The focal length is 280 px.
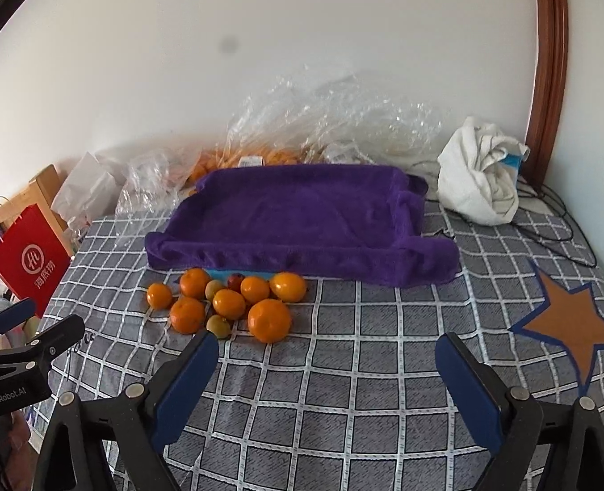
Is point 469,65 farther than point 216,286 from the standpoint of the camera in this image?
Yes

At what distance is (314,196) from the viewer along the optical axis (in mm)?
430

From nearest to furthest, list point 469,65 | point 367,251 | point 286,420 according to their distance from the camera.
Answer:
1. point 286,420
2. point 367,251
3. point 469,65

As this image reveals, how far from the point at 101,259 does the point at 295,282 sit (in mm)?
378

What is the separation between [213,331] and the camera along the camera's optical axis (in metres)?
0.261

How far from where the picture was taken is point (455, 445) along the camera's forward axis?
0.151 meters

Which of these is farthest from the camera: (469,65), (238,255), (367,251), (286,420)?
(469,65)

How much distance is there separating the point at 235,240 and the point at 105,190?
1.607ft

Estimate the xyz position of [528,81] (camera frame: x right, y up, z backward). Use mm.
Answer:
(490, 379, -372)

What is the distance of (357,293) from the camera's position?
0.951ft

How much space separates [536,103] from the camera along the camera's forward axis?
0.382 metres

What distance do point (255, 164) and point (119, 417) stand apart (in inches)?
19.58

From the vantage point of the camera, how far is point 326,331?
260mm

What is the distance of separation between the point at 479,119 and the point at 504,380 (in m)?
0.535

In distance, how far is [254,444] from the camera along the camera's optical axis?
18.0cm

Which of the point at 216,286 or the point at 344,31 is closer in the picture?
the point at 216,286

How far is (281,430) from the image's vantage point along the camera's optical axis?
0.188 m

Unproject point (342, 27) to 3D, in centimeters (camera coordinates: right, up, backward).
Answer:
(6.7, 42.5, -40.6)

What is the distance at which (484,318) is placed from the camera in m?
0.229

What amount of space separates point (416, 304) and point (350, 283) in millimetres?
76

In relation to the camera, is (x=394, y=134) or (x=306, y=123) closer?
(x=394, y=134)

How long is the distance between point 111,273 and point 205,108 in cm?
40.7

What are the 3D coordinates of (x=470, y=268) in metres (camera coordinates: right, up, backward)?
(0.199, -0.026, -0.282)
